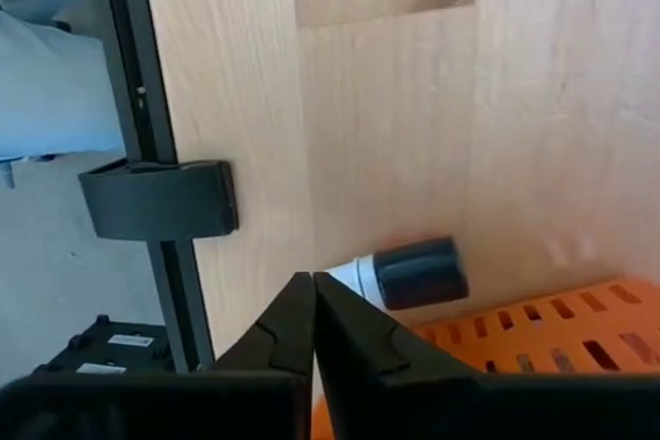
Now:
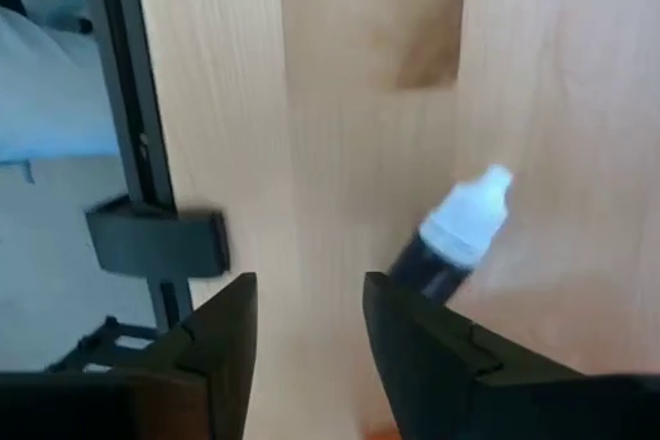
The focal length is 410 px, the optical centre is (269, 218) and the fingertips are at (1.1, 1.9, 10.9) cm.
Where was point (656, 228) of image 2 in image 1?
out of view
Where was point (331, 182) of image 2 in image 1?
[346, 120]
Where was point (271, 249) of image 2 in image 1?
[282, 204]
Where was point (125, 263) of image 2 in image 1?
[124, 227]
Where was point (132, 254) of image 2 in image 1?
[131, 215]
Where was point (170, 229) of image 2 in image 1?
[172, 179]
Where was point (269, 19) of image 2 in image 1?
out of view
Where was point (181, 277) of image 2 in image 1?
[185, 238]
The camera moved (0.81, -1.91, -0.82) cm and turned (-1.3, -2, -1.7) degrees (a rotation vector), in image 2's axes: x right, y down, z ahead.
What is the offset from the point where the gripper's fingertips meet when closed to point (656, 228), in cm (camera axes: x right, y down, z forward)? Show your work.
Match in image 1: out of view, so can't triangulate
Estimated depth ≈ 10.4 cm
Right of the camera ≈ 10.0 cm
Down from the camera ≈ 0.3 cm
Offset = (right, down, depth) − fingertips = (10.0, 0.3, 10.4) − (1.1, 1.9, 10.9) = (8.9, -1.6, -0.5) cm
If I closed now, would that point be between the fingertips? no
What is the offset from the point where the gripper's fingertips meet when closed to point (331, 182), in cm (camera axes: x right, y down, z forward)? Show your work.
Match in image 1: (346, 120)
Lens distortion: small
Without the rotation = (346, 120) rotated by (1.3, 2, 1.7) degrees = (364, 112)
Disparity in y = 112 − 182 = -70 px
Pixels from centre = 112 − 218 = -106 px
Depth = (focal length × move down − pixels from centre × move ahead) / disparity = (410 × (-1.91) − (-106) × (-0.82)) / (-70) = (-783.1 − 86.92) / (-70) = -870.02 / (-70) = 12.4 cm
Right of the camera = (x − centre x) × depth / focal length = (331 − 269) × 12.4 / 410 = 1.9 cm
Down from the camera = (y − centre y) × depth / focal length = (182 − 218) × 12.4 / 410 = -1.1 cm
Offset = (right, down, depth) − fingertips = (1.9, -1.1, 12.4) − (1.1, 1.9, 10.9) = (0.8, -3.0, 1.5) cm
If I closed now, would that point be between the fingertips? no
